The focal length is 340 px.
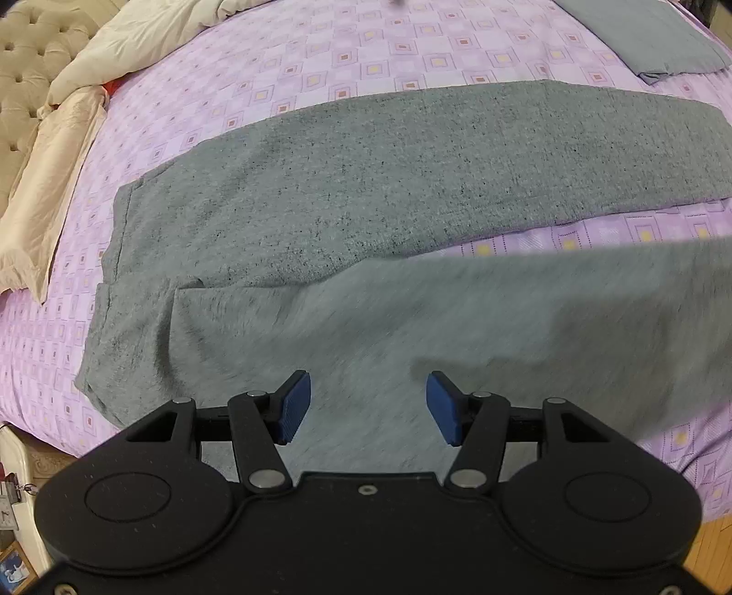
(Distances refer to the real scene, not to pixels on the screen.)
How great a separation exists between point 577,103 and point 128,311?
52.9cm

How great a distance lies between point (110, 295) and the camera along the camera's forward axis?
1.113ft

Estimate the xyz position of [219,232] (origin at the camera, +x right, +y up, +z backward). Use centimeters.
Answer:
(-15.0, 7.0, -31.6)

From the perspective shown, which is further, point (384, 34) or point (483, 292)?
point (384, 34)

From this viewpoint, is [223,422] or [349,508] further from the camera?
[223,422]

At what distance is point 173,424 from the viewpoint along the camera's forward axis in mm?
84

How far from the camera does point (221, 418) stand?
0.306 feet

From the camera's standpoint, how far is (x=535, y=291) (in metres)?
0.222

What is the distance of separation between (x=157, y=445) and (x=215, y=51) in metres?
0.724

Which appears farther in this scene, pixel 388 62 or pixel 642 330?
pixel 388 62

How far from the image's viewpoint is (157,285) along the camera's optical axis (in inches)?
12.25

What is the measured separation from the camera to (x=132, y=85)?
597mm

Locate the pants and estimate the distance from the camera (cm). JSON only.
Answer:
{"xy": [366, 192], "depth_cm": 27.8}

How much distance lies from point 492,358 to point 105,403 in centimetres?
40.9

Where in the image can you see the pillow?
(46,183)

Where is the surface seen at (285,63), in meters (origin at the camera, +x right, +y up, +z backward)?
(-0.118, 0.339, -0.386)

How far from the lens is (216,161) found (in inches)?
13.42

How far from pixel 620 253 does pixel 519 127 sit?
144 millimetres

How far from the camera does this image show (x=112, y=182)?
17.40 inches

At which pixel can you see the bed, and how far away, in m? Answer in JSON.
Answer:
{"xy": [412, 51], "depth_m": 0.328}
